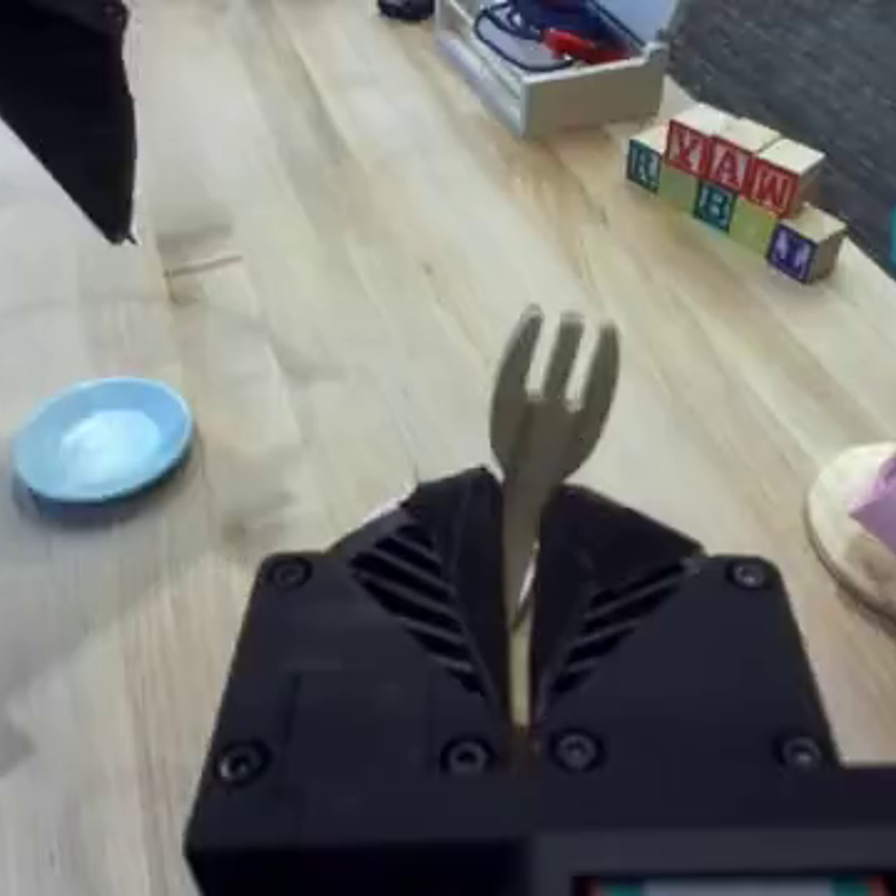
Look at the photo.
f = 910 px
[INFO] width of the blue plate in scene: 7.9 cm
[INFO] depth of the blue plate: 43.1 cm
